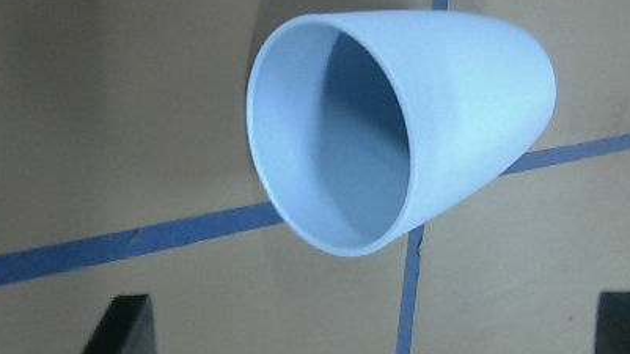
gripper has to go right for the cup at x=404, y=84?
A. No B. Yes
B. Yes
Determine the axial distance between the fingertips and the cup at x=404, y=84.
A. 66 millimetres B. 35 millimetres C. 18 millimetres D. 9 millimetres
A. 66 millimetres
